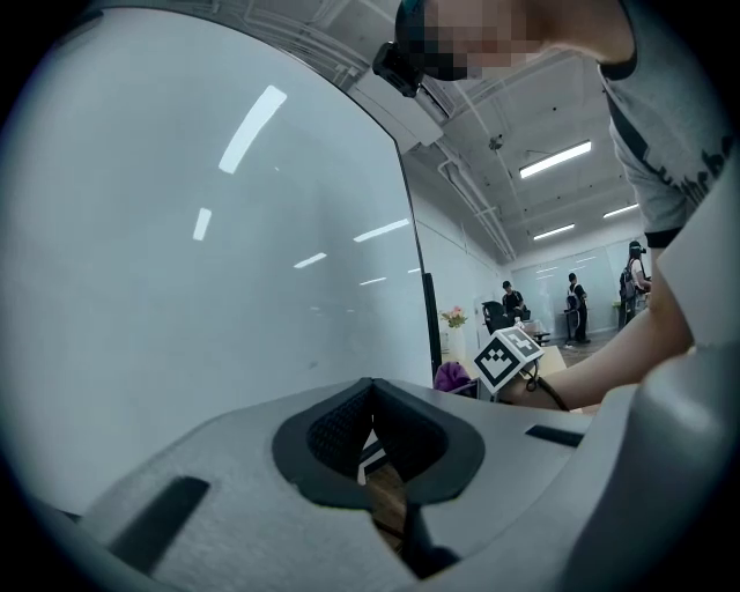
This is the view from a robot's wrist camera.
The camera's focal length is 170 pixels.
**Question:** What distance is the spot at (x=431, y=303) from the camera at? (in millimeters)
**Answer:** 436 millimetres

**Question:** Give me the range from the camera to the whiteboard located at (x=209, y=256). (in millimeters)
**Answer:** 127 millimetres

**Question:** Range to the spot at (x=250, y=311)? (in millimeters)
**Answer:** 149 millimetres

**Question:** What's the camera's distance to the spot at (x=279, y=325)? (in millimeters)
**Answer:** 168 millimetres

**Question:** Which is the closer of the two, the spot at (x=380, y=287) or the spot at (x=423, y=212)?
**Answer:** the spot at (x=380, y=287)

